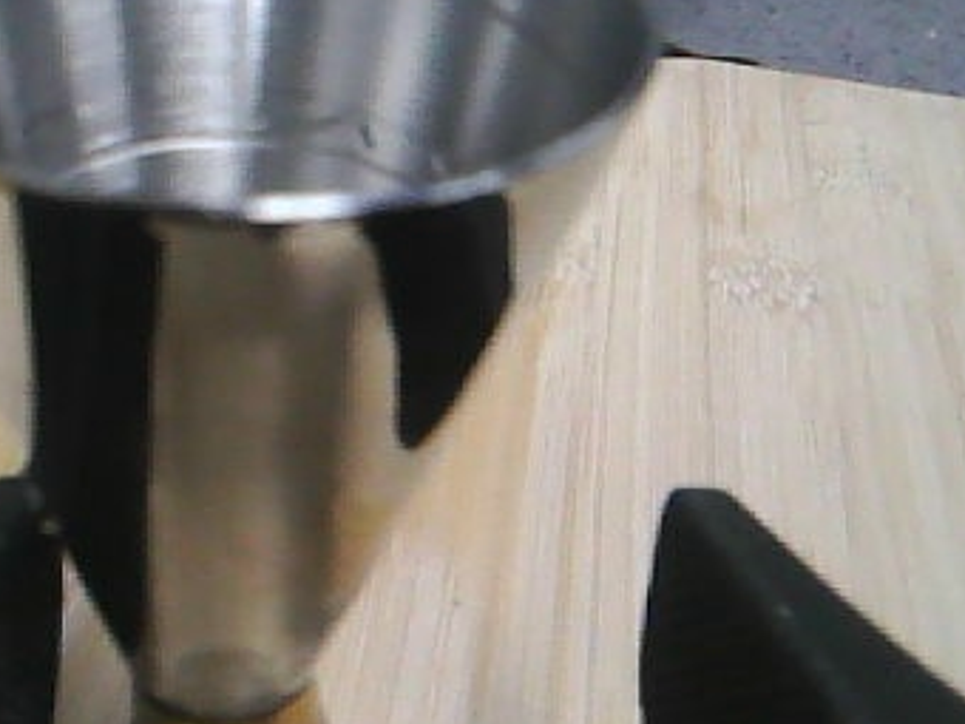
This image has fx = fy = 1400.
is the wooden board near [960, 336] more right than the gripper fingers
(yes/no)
yes
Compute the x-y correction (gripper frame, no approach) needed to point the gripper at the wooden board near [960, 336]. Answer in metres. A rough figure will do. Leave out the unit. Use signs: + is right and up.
0.11, -0.04
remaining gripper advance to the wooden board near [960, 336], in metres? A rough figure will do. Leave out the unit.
0.12
